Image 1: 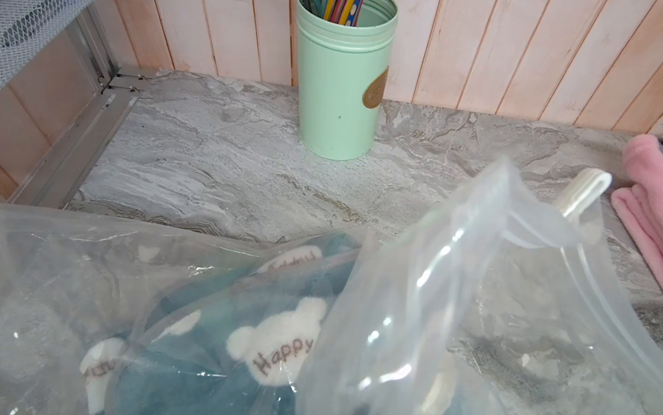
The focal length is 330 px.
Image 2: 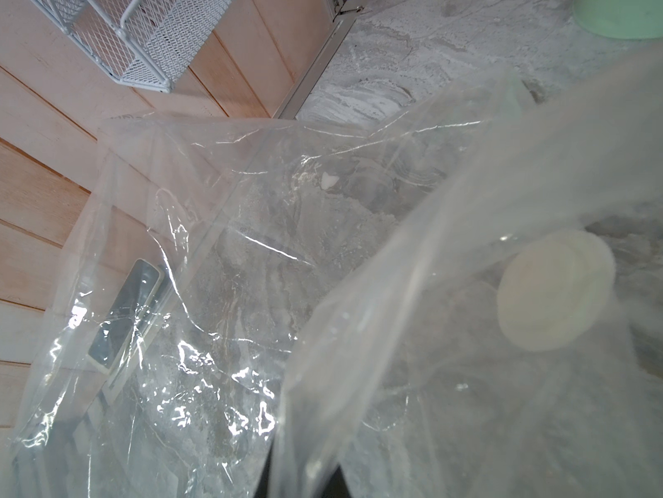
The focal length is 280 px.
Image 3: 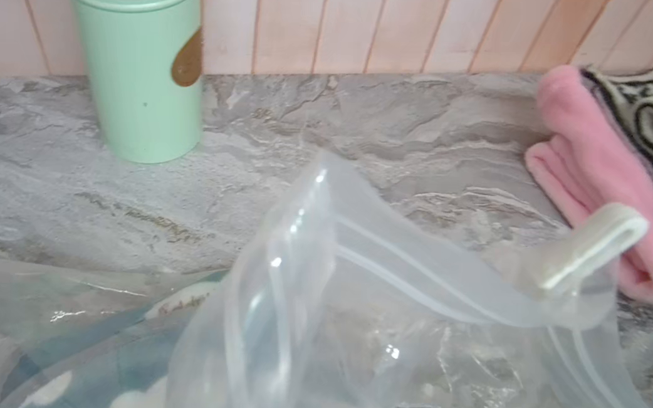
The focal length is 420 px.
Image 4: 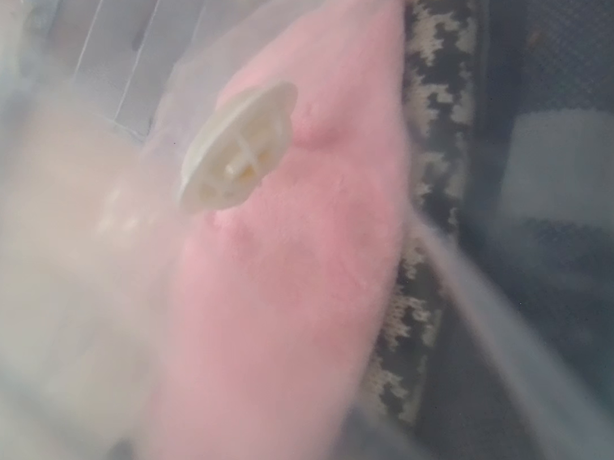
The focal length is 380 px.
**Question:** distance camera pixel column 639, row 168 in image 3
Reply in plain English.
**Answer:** The range from the camera to pixel column 639, row 168 in image 3 is 40.3 centimetres.

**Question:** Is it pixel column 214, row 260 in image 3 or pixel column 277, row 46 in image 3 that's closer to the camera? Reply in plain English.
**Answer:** Looking at pixel column 214, row 260 in image 3 and pixel column 277, row 46 in image 3, what sits nearer the lens is pixel column 214, row 260 in image 3.

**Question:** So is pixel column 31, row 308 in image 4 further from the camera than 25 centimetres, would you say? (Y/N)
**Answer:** Y

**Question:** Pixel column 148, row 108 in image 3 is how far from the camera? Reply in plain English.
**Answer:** The distance between the lens and pixel column 148, row 108 in image 3 is 34.3 centimetres.

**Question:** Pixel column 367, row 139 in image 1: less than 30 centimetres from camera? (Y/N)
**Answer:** N

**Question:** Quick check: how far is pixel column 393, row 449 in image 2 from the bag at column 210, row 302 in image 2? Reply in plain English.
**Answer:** The straight-line distance between pixel column 393, row 449 in image 2 and the bag at column 210, row 302 in image 2 is 19.7 centimetres.

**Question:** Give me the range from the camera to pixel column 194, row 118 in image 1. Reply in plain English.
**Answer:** Seen from the camera, pixel column 194, row 118 in image 1 lies at a depth of 46.6 centimetres.

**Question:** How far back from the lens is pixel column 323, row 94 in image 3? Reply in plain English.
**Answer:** In camera coordinates, pixel column 323, row 94 in image 3 has a depth of 49.5 centimetres.

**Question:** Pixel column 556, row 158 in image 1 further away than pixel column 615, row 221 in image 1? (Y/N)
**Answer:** Y

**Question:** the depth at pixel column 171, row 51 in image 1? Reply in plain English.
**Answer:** The range from the camera to pixel column 171, row 51 in image 1 is 52.7 centimetres.

